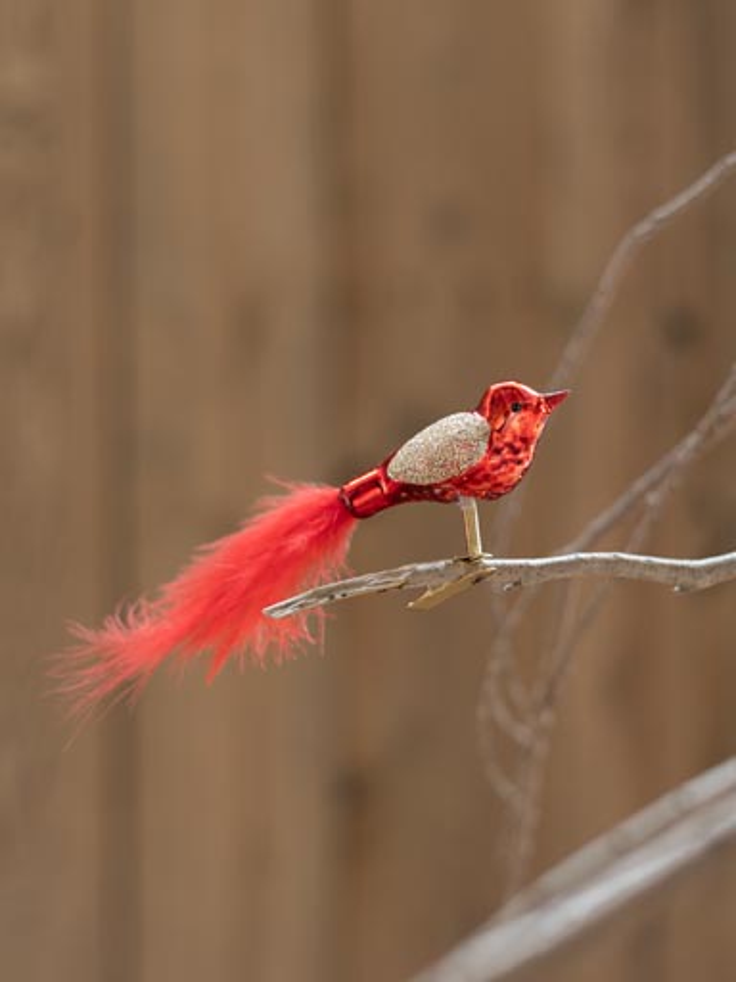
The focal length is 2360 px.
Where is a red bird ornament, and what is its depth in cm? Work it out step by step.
Location: (301, 551)
Edges: (64, 689), (566, 394)
Size in pixels = √((566 − 64)² + (689 − 394)²) = 582 px
Physical size ≈ 15.0 cm
Distance = focal length × physical size ÷ size in pixels = 2360 × 15.0 ÷ 582 = 60.8 cm
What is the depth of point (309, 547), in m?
0.62
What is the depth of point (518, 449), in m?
0.61
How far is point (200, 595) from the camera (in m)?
0.61
